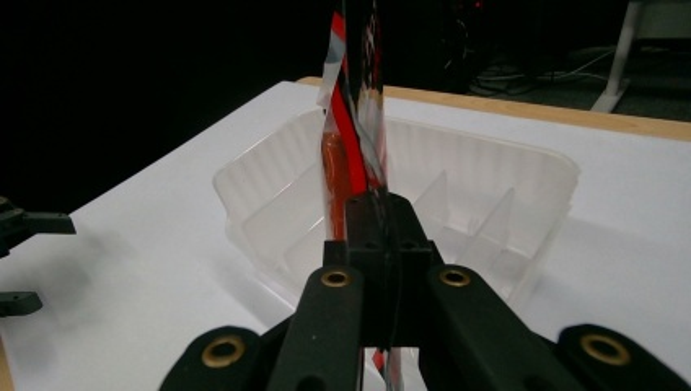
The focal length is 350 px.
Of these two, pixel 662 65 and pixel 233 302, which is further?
pixel 662 65

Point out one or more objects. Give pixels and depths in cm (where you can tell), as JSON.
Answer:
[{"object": "packet", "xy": [356, 123]}, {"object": "container", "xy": [523, 168], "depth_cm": 22.8}]

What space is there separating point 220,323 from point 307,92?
0.410 meters

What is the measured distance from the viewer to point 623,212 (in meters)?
0.276

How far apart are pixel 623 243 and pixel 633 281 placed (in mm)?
32

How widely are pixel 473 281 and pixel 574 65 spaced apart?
2.016m

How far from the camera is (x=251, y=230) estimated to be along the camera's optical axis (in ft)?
0.938

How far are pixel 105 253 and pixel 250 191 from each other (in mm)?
212

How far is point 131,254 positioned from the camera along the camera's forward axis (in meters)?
0.381

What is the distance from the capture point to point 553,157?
0.689ft

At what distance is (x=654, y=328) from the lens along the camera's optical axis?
0.212 meters

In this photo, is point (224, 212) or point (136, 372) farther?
point (224, 212)

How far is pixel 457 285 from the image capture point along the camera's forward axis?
0.227ft

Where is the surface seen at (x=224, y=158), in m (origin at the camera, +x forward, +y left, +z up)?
(0.489, 0.166, 0.052)

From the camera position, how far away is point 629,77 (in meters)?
1.493

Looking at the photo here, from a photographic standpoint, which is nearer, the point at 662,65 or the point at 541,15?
the point at 662,65

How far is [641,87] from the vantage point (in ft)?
4.681

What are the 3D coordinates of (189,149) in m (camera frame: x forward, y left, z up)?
(0.535, 0.234, 0.072)
